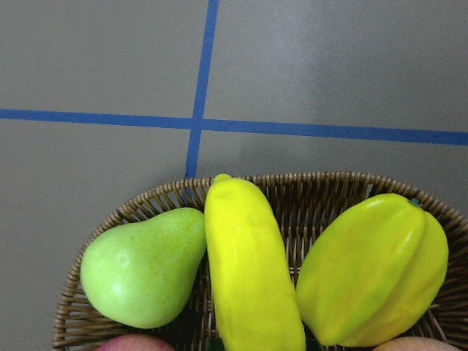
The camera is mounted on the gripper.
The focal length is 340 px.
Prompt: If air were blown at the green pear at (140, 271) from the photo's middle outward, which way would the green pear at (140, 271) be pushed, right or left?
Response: left

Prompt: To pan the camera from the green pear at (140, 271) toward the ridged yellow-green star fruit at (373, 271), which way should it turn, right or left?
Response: right

